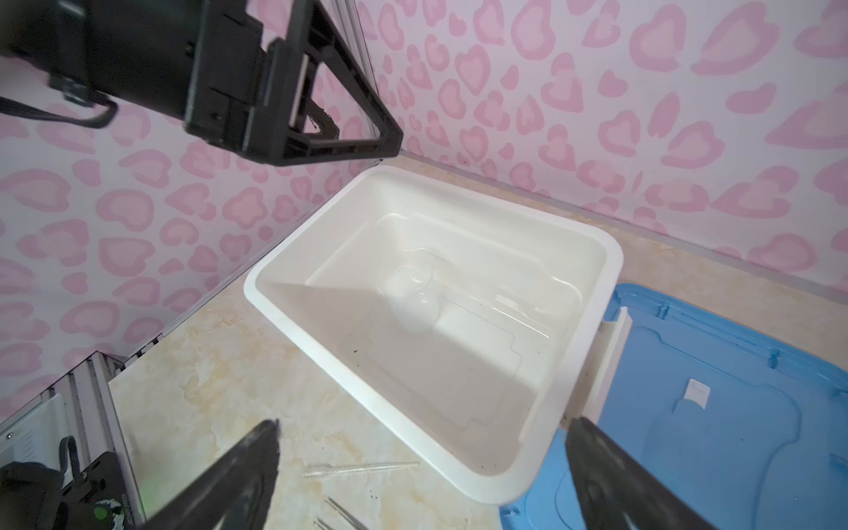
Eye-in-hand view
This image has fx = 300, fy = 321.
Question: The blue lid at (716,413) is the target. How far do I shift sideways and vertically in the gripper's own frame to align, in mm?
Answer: right 313 mm, down 183 mm

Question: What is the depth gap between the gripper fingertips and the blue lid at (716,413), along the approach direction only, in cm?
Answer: 14.8 cm

